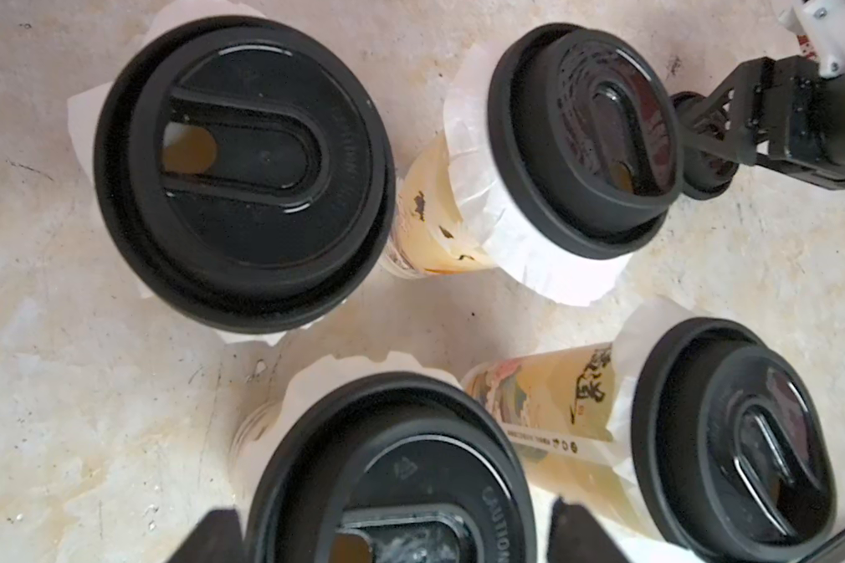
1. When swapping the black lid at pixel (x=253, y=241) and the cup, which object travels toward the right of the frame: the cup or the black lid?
the black lid
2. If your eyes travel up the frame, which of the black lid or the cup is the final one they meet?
the black lid
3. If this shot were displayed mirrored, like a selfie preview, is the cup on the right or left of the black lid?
left
